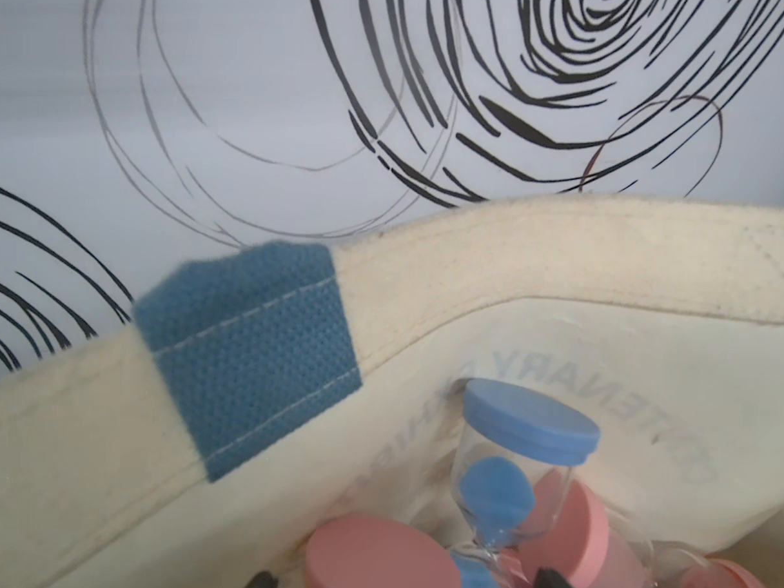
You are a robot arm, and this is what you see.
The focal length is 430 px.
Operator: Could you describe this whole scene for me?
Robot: This is a close look into a cream-coloured fabric bag holding several small plastic items with pink and blue caps, including a clear sand timer with blue sand. A blue woven strap is stitched onto the bag's rim. Behind it is a white surface decorated with looping, hand-drawn-style circles.
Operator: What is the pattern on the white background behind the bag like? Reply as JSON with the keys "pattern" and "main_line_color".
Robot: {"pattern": "swirling concentric circles", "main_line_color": "black"}
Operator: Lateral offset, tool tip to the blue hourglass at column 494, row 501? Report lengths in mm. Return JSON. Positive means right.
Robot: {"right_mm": 30}
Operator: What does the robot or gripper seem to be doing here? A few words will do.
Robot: Reaching into a bag for sand timers
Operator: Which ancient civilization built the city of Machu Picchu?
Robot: The Inca built Machu Picchu in the 15th century.
